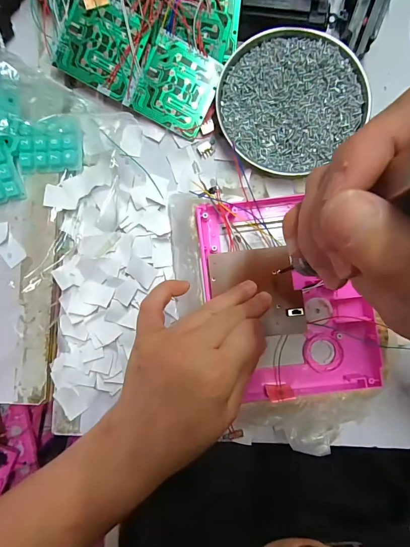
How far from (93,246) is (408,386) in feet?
1.060

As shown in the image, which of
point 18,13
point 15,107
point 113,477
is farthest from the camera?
point 18,13

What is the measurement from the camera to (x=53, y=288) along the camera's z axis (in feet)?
0.968

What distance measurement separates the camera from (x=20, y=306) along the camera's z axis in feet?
0.960

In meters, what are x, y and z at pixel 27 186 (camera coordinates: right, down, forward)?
(-0.166, -0.082, 0.300)

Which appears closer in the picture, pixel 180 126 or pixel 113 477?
pixel 113 477

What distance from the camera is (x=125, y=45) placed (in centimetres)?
28.7

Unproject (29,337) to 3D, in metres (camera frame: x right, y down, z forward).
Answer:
(-0.159, 0.058, 0.291)

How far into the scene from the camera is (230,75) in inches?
11.70

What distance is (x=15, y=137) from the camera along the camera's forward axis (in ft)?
0.942

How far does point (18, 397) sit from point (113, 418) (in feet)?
0.420

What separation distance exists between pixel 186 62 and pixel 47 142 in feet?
0.485

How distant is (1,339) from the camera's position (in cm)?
28.9

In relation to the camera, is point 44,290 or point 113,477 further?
point 44,290

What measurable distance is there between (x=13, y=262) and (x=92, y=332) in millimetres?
98

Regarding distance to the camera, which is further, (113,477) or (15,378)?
(15,378)

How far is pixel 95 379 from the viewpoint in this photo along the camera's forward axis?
29.6 centimetres

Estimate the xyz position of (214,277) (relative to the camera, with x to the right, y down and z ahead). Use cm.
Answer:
(0.8, 0.4, 26.8)

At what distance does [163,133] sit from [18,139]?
0.132 metres

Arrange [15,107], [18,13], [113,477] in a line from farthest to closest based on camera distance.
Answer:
[18,13] → [15,107] → [113,477]

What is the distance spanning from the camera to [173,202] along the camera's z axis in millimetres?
286

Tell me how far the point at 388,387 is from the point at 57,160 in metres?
0.368

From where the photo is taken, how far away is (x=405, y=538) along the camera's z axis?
0.803 ft
